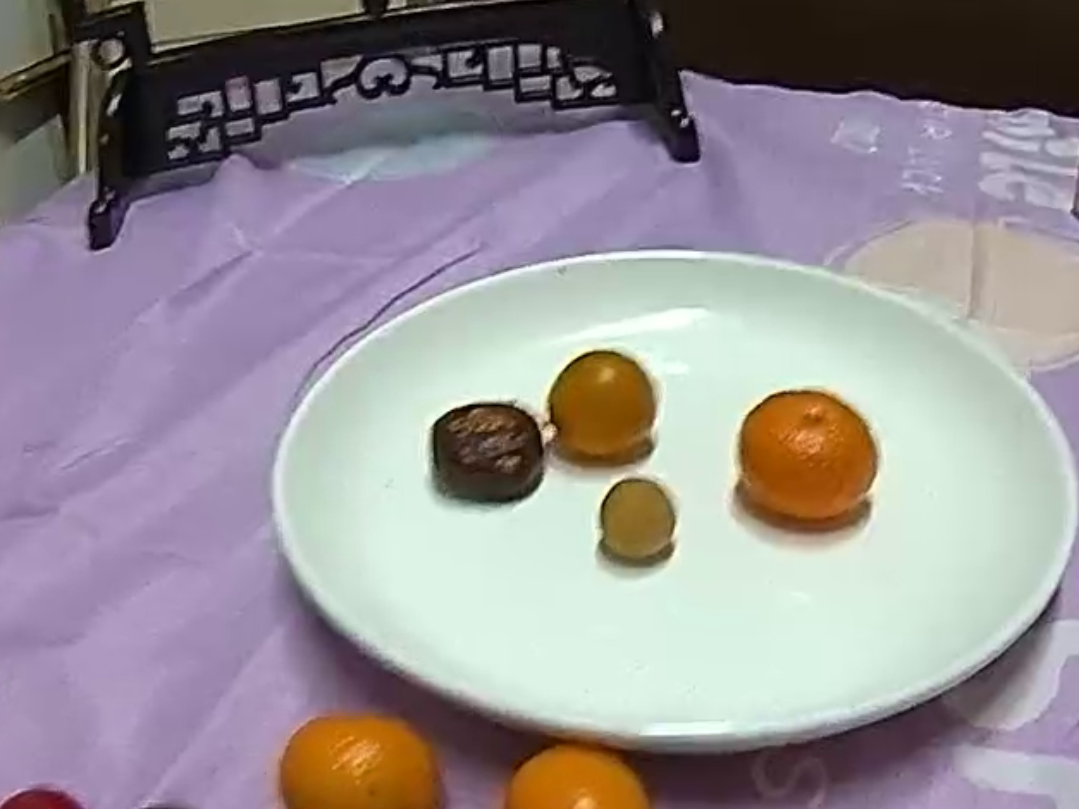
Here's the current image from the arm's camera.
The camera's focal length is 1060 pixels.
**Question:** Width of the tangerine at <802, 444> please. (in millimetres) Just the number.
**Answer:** 44

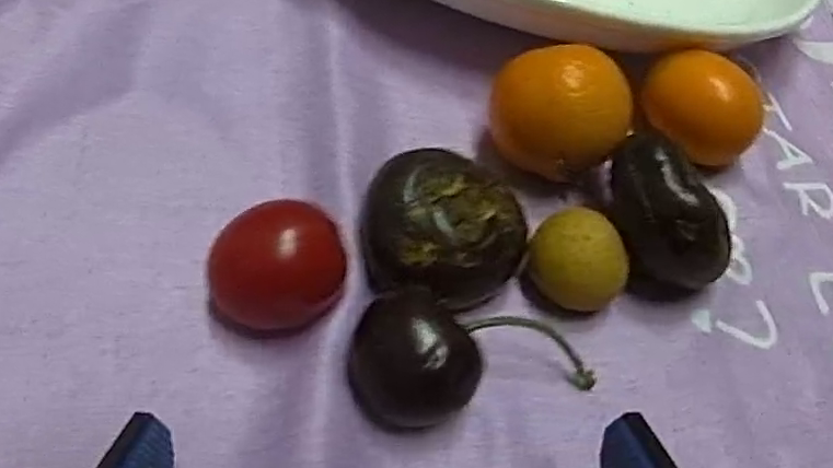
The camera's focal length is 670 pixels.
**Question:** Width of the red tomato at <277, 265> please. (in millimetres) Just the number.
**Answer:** 31

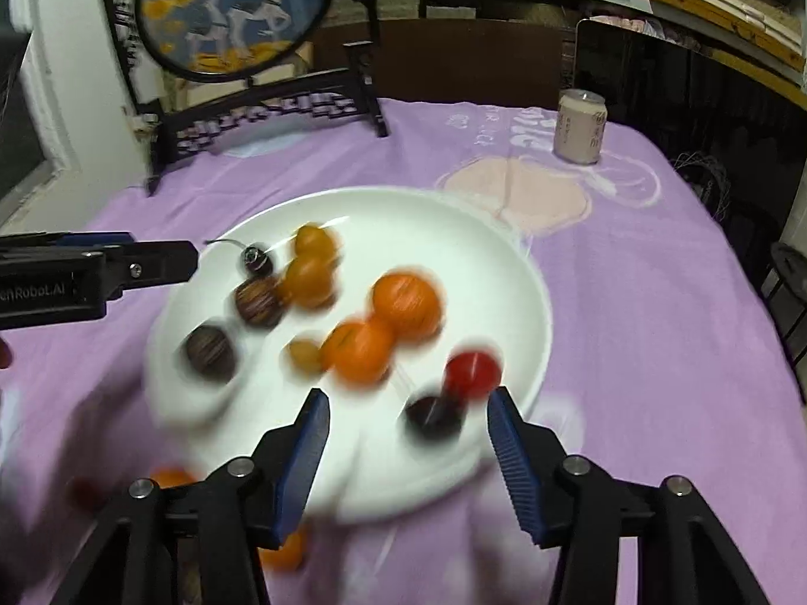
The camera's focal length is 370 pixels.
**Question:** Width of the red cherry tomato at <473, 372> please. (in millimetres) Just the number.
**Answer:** 29

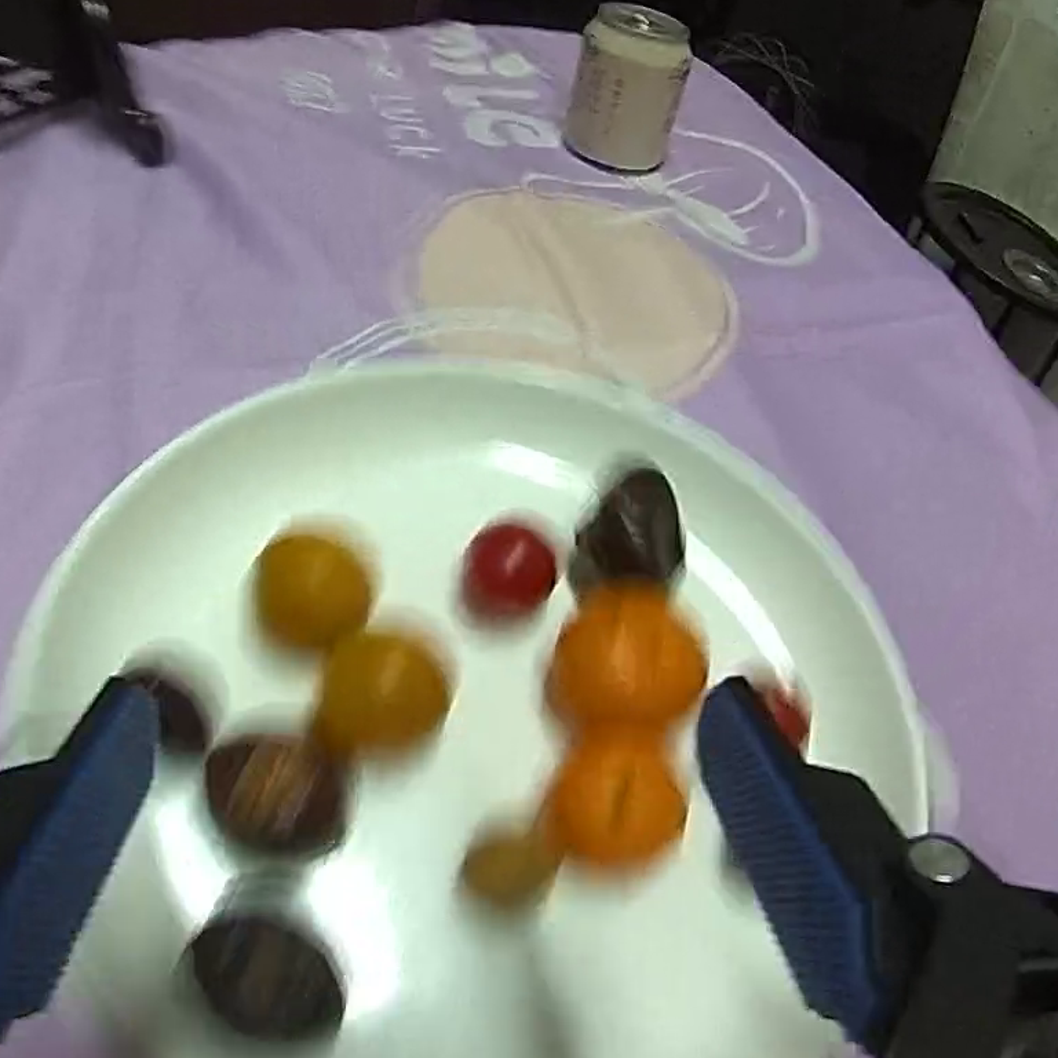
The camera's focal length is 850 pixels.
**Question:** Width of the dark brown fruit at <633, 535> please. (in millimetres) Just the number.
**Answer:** 31

